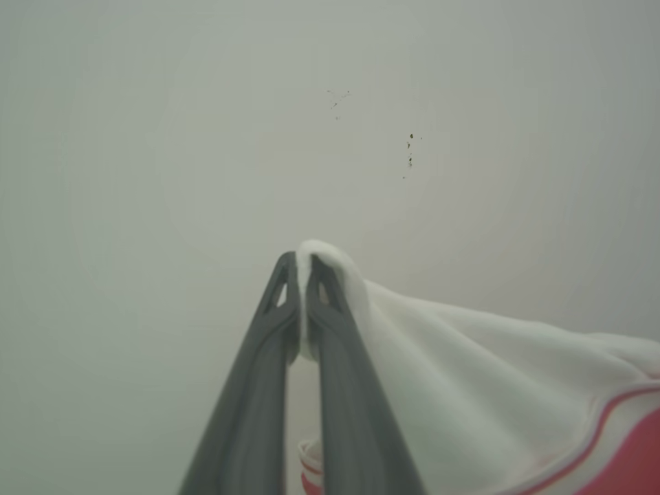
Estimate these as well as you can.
Estimate how far from the lens pixel (192, 32) is. Use a full sentence.
Answer:
By my estimate, pixel (192, 32) is 41 centimetres from the camera.
What is the depth value of pixel (30, 34)? Use a full sentence.
Answer:
Pixel (30, 34) has a depth from the camera of 37 centimetres.
Estimate, in the real 3D scene, the distance from pixel (192, 32) to pixel (3, 108). Use a full sentence.
Answer:
The direct distance between pixel (192, 32) and pixel (3, 108) works out to 24 centimetres.
Range to pixel (14, 73)? Use a full sentence.
Answer:
Along the camera's viewing axis, pixel (14, 73) is 36 centimetres out.
How far does the camera sit from pixel (106, 88)? Use a full sentence.
Answer:
In camera coordinates, pixel (106, 88) has a depth of 38 centimetres.
At what distance from the camera does pixel (229, 106) appear? Use a full sentence.
Answer:
Pixel (229, 106) appears at a camera distance of 41 centimetres.
Pixel (229, 106) is how far from pixel (106, 88)? Use a full sentence.
Answer:
The straight-line distance between pixel (106, 88) and pixel (229, 106) is 15 centimetres.
